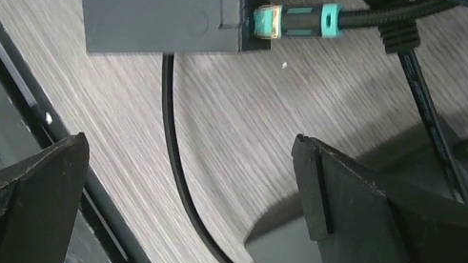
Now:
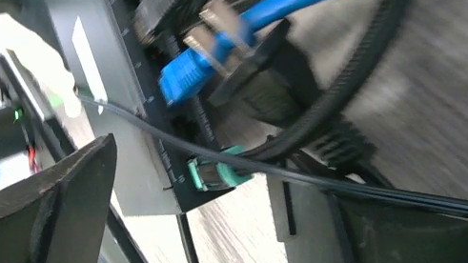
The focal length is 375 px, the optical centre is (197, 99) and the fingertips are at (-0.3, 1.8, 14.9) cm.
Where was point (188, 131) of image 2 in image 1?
out of view
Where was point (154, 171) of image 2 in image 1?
[217, 4]
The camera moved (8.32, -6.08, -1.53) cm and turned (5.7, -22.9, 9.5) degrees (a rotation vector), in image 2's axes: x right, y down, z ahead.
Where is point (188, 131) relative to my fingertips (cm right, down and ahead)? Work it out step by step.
Match in image 1: out of view, so can't triangulate
Depth ≈ 14.9 cm
Right of the camera = (x − centre x) × depth / focal length = (188 − 197) × 14.9 / 375 = -0.4 cm
Down from the camera = (y − centre y) × depth / focal length = (131 − 99) × 14.9 / 375 = 1.3 cm
Offset = (right, down, depth) − fingertips = (-0.4, 1.3, 14.9) − (-0.3, 1.8, 14.9) = (-0.1, -0.5, 0.0) cm
Between the fingers? yes
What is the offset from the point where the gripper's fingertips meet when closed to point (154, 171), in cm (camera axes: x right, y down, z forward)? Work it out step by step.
Match in image 1: (217, 4)
Lens distortion: small
Corrected for the turn = (217, 4) rotated by (-5.7, 22.9, -9.5) degrees = (362, 20)
Parallax in x = 362 − 154 = 208 px
Pixels from centre = 362 − 197 = 165 px
Depth = (focal length × move right − pixels from centre × move ahead) / parallax = (375 × 8.32 − 165 × (-1.53)) / 208 = (3120 − (-252.45)) / 208 = 3372.45 / 208 = 16.2 cm
Right of the camera = (x − centre x) × depth / focal length = (154 − 197) × 16.2 / 375 = -1.9 cm
Down from the camera = (y − centre y) × depth / focal length = (171 − 99) × 16.2 / 375 = 3.1 cm
Offset = (right, down, depth) − fingertips = (-1.9, 3.1, 16.2) − (-0.3, 1.8, 14.9) = (-1.6, 1.3, 1.3) cm
Between the fingers? no
